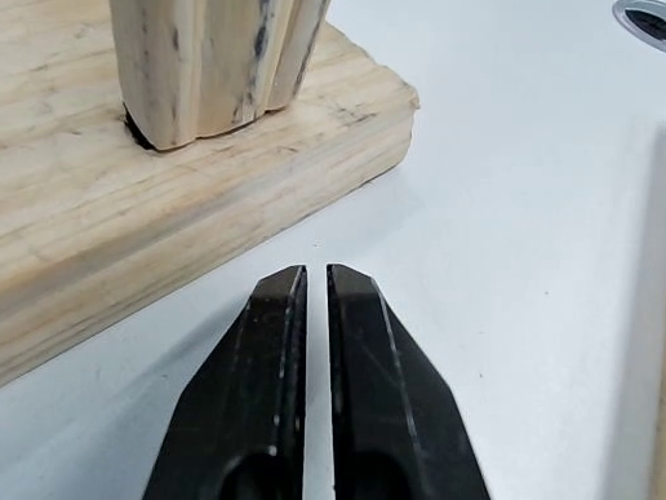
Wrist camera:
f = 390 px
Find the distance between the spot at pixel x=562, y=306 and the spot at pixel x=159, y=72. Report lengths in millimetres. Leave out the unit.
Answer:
119
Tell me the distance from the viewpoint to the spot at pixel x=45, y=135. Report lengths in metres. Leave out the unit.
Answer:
0.091
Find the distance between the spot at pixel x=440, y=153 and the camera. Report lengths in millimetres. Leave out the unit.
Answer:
144
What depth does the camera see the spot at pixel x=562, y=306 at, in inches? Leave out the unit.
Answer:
4.5
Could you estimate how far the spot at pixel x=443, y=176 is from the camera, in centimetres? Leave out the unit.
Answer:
13.8
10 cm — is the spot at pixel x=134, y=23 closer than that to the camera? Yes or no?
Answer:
yes
